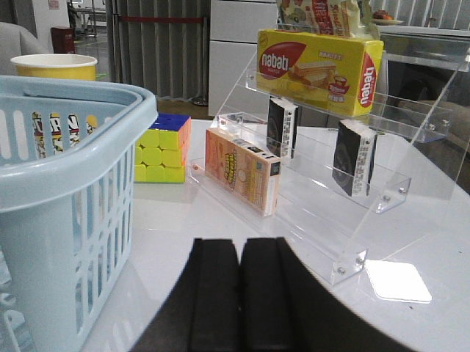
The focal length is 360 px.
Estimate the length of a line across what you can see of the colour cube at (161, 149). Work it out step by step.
True size ≈ 11.6 cm
Edge pixels: (159, 182), (165, 114)
Size in pixels = √((165 − 159)² + (182 − 114)²) = 68 px
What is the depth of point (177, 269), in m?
0.395
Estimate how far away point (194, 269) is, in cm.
9.7
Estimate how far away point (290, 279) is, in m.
0.091
